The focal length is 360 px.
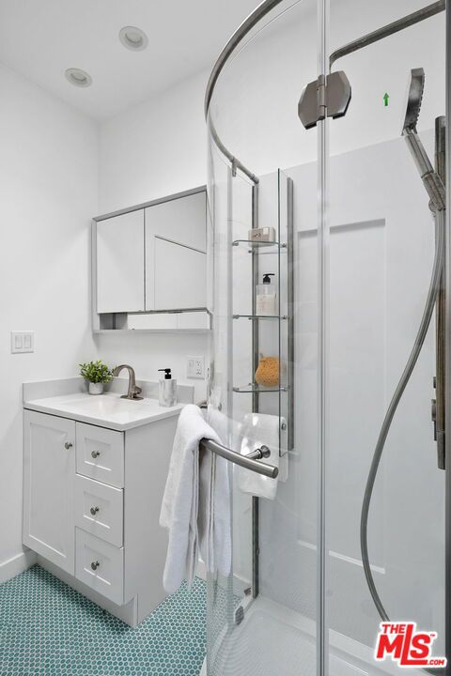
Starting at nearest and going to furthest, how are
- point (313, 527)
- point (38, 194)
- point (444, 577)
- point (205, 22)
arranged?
point (444, 577) → point (313, 527) → point (205, 22) → point (38, 194)

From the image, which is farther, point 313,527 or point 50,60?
point 50,60

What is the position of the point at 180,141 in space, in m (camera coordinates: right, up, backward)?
(-0.23, 1.02, -1.84)

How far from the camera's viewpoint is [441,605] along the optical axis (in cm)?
59

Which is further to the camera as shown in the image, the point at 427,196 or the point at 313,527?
the point at 313,527

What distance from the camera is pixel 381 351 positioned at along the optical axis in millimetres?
628

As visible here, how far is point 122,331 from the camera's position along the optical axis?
2.03 metres

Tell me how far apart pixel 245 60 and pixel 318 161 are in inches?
15.7

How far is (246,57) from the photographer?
85cm

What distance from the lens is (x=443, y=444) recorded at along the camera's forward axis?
0.58 meters

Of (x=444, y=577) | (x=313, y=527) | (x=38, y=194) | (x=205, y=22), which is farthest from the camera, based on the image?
(x=38, y=194)

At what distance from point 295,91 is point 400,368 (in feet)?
1.86

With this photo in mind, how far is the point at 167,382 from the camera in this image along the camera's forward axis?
1742 mm

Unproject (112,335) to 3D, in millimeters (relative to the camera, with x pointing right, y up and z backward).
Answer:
(-690, 14, -2164)

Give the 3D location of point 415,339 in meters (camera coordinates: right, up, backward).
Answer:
(0.32, 0.00, -0.60)

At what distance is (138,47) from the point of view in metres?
1.64

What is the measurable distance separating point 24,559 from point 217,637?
4.22 feet

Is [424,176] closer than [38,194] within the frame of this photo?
Yes

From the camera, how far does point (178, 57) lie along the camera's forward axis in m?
1.69

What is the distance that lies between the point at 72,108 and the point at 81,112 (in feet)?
0.18

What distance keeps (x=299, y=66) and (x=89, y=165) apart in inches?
72.7

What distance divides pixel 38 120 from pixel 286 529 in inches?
87.9

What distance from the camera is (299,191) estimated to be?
708mm
